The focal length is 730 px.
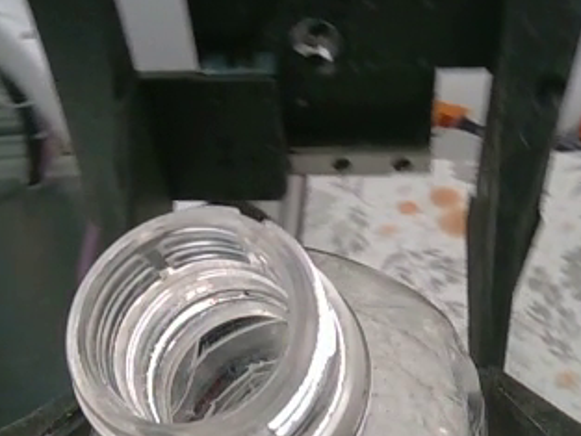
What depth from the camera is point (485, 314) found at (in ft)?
0.603

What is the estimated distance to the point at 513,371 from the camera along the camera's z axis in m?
0.544

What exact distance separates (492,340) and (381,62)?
82 mm

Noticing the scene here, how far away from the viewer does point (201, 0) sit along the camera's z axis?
21.3 cm

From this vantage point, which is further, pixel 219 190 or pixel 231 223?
pixel 219 190

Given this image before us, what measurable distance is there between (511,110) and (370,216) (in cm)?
52.5

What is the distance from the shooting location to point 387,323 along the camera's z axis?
0.441ft

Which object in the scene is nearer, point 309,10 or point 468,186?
point 309,10

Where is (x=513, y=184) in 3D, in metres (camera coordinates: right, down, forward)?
(0.056, -0.008, 0.183)

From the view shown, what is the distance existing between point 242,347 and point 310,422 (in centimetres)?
2.6

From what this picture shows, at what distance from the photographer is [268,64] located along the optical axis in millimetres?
222

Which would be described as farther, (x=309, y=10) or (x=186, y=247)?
(x=309, y=10)

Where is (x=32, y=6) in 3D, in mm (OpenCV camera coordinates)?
(-64, -52, 187)

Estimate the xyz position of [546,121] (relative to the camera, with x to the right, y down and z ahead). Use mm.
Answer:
(64, -24, 182)

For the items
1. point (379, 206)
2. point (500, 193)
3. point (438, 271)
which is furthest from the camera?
point (379, 206)

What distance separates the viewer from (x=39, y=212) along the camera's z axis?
0.782 m

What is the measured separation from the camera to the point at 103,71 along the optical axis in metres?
0.192

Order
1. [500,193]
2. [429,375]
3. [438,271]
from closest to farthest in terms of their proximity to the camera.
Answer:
[429,375]
[500,193]
[438,271]

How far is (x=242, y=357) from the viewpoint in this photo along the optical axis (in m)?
0.120

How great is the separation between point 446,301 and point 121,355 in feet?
1.745

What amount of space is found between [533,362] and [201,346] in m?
0.485

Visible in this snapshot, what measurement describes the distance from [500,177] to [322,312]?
0.100 metres

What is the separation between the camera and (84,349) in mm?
98
